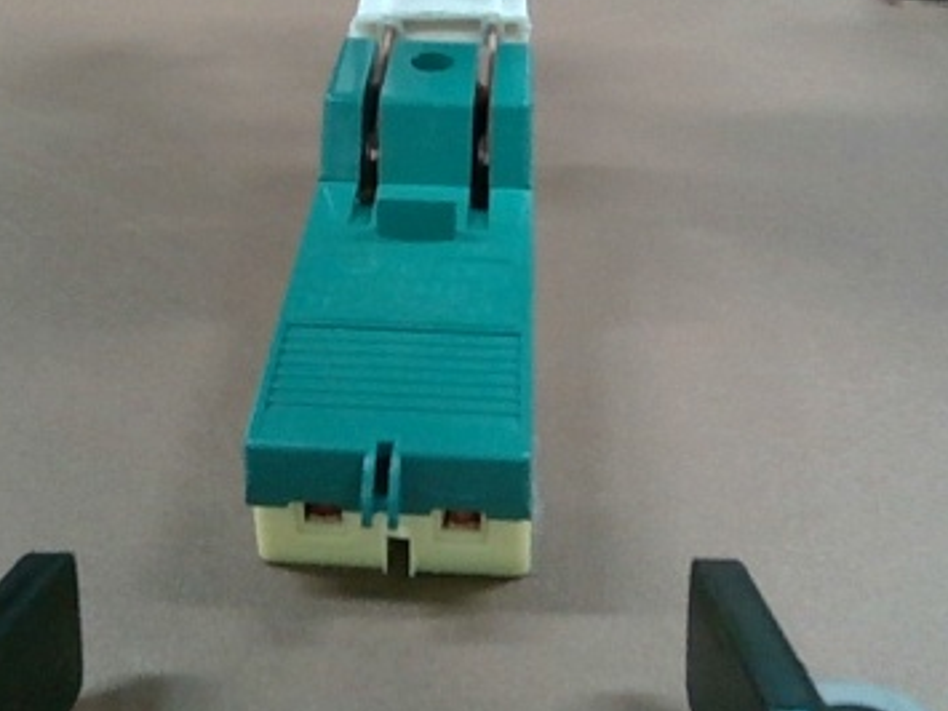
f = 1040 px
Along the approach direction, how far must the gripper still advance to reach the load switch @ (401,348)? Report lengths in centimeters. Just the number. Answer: 0.8
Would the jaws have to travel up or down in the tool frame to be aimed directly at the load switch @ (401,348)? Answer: up
